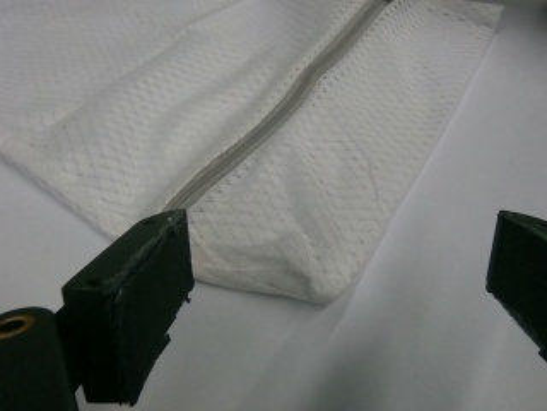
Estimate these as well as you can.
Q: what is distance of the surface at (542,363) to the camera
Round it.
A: 13 centimetres.
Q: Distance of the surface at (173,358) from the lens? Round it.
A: 14 centimetres.
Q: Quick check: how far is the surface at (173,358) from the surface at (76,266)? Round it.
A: 6 centimetres.
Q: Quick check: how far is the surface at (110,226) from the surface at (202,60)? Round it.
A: 13 centimetres.
